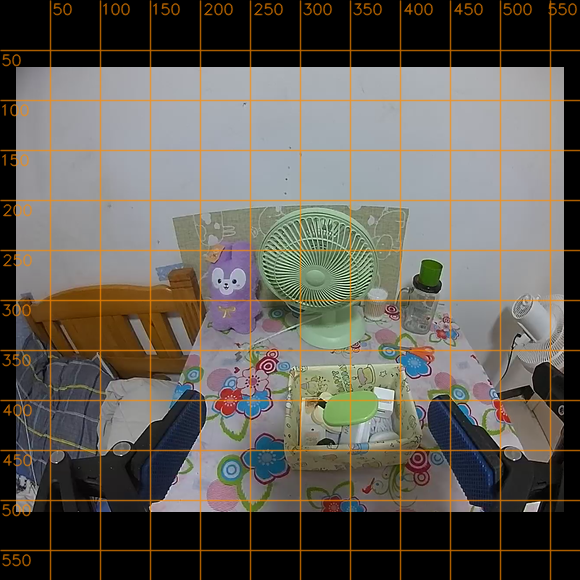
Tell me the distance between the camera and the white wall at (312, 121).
0.510 m

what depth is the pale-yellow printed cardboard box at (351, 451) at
0.304 m

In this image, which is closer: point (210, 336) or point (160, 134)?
point (160, 134)

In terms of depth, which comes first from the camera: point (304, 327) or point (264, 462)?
point (264, 462)

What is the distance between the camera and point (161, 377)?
0.895 m

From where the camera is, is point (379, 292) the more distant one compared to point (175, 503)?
yep

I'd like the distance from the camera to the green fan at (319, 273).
0.459 m

